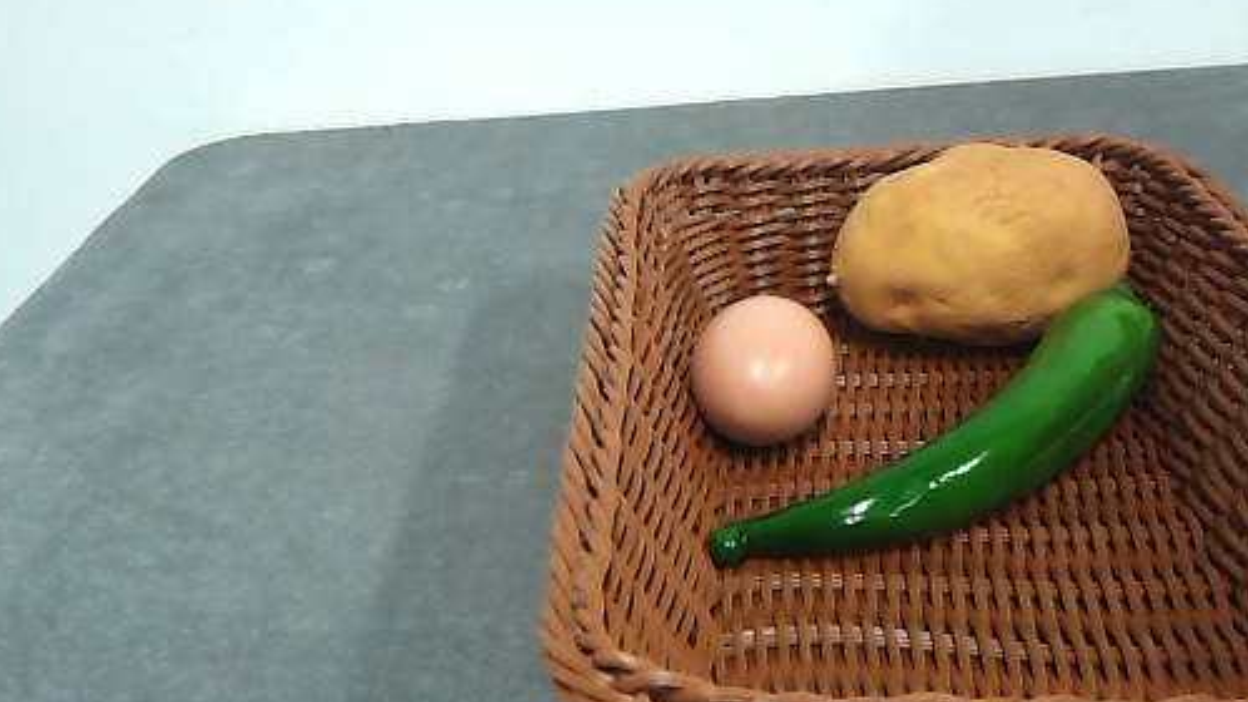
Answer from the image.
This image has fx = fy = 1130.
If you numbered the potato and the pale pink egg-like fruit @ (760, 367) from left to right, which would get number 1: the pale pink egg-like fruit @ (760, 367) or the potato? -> the pale pink egg-like fruit
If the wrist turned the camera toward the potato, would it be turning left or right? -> right
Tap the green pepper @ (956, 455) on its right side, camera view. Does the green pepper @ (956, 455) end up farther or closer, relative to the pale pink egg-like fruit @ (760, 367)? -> closer
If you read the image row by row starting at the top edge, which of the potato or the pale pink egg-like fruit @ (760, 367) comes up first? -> the potato
